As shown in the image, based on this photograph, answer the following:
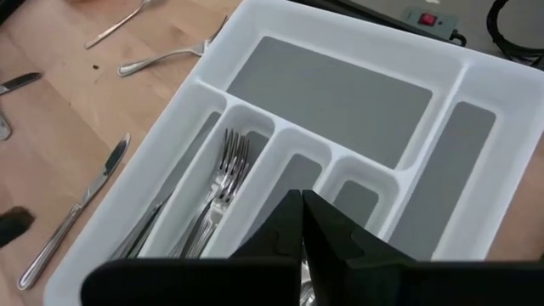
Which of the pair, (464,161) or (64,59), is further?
(64,59)

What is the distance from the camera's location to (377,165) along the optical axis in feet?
0.757

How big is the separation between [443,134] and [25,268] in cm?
49.0

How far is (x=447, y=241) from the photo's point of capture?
0.222 m

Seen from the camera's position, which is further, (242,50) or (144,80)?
(144,80)

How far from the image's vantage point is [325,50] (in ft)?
1.047

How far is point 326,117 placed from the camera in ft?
0.959

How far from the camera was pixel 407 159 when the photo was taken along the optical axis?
25.5 centimetres

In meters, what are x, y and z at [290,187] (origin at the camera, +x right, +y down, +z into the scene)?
(0.018, 0.031, 0.268)

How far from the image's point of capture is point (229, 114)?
28.3cm

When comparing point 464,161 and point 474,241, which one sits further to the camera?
point 464,161

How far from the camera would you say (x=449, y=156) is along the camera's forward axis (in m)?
0.249

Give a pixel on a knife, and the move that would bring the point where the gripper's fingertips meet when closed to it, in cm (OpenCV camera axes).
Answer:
(77, 213), offset (-24.9, 5.3, 22.5)

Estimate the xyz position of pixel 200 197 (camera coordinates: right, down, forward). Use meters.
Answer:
(-0.075, 0.044, 0.287)

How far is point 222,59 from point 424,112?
225 millimetres

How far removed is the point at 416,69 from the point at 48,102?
0.508m

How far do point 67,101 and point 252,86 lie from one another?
29.2 cm

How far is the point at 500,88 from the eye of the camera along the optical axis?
24.0 centimetres
